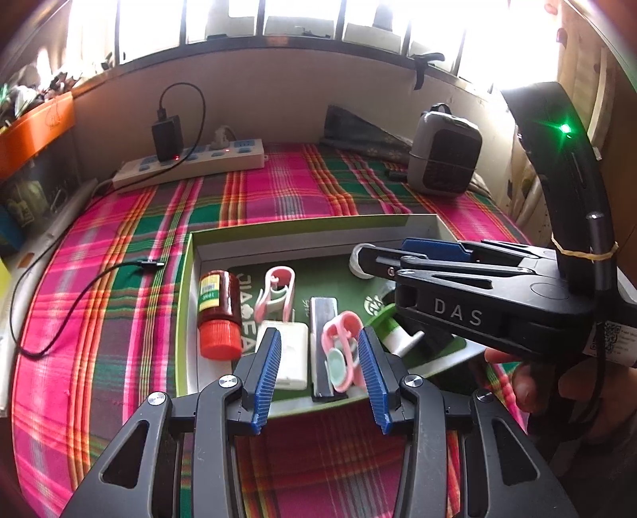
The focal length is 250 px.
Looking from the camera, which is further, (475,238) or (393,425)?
(475,238)

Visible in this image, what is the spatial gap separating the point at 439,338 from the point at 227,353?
0.459ft

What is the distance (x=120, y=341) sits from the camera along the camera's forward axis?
145 millimetres

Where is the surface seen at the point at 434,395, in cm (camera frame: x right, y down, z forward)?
(3.9, 4.1, 6.8)

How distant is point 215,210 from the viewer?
0.255m

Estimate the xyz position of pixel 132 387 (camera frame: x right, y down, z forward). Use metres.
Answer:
(-0.133, 0.084, 0.124)

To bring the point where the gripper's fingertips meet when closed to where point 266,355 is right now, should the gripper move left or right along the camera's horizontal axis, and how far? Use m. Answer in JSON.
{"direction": "left", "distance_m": 0.021}

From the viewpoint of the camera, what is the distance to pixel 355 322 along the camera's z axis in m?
0.155

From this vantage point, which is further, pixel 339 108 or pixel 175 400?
pixel 339 108

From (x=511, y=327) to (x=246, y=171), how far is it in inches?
14.20

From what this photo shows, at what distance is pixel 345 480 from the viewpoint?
0.108m

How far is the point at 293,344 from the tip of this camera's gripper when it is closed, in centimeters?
2.4

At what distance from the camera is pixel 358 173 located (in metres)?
0.361

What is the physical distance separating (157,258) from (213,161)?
180mm

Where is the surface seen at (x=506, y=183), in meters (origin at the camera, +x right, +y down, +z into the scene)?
(0.445, -0.207, 0.426)

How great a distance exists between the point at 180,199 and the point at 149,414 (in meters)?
0.292

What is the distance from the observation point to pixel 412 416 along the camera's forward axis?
64 mm

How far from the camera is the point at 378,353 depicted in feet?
0.311

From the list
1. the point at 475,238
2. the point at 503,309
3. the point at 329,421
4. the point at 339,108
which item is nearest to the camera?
the point at 503,309

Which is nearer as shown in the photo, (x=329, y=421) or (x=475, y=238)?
(x=329, y=421)

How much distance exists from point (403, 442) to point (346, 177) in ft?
1.097

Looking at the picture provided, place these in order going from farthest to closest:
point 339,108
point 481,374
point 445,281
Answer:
point 339,108
point 481,374
point 445,281

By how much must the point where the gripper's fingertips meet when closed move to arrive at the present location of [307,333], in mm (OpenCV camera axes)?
(-7, 6, 26)

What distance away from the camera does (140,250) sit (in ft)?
0.686

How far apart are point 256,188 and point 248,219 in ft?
0.241

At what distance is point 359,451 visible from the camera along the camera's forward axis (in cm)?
12.1

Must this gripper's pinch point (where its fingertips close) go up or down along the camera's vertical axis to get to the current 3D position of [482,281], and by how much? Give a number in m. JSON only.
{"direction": "up", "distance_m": 0.031}
